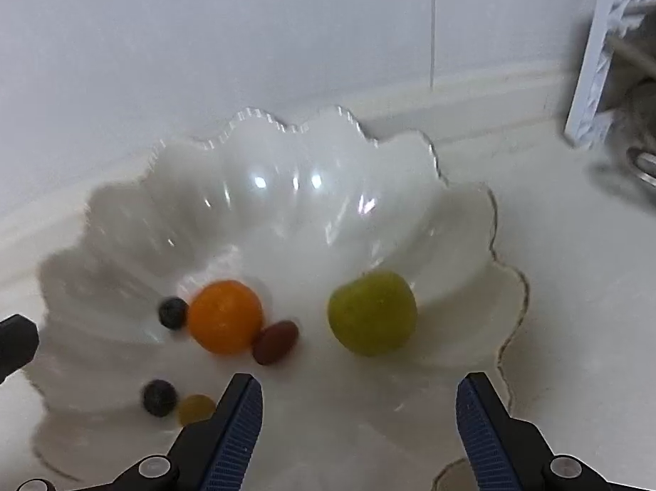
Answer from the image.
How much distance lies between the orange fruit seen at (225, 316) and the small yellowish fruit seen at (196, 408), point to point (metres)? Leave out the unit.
0.055
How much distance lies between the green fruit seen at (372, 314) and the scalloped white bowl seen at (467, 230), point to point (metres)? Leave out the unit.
0.071
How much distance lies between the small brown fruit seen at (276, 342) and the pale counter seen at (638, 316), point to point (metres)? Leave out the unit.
0.241
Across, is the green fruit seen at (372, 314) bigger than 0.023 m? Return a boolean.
true
